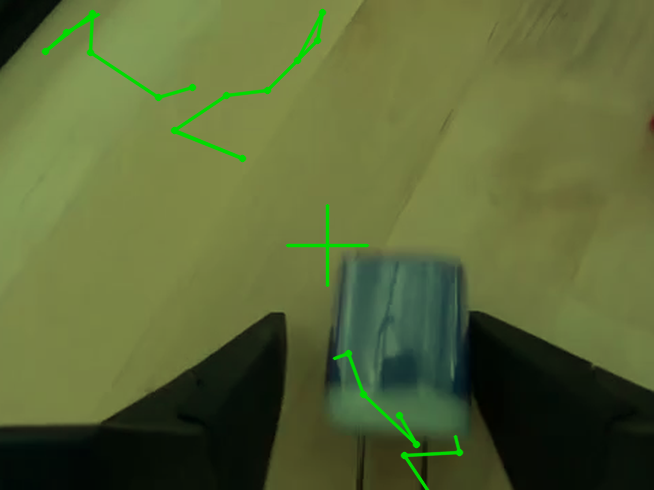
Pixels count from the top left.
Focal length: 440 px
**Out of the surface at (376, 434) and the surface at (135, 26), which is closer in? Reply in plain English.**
For the surface at (376, 434) versus the surface at (135, 26), closer to the camera is the surface at (376, 434).

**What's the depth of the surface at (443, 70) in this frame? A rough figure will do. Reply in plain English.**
The surface at (443, 70) appears at a camera distance of 13 centimetres.

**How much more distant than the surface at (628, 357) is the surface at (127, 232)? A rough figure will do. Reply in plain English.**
The surface at (127, 232) is more remote from the camera than the surface at (628, 357) by 3 centimetres.

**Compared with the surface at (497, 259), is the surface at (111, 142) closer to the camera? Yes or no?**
No.

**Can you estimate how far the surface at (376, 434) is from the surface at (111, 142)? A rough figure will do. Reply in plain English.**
The direct distance between the surface at (111, 142) and the surface at (376, 434) works out to 11 centimetres.

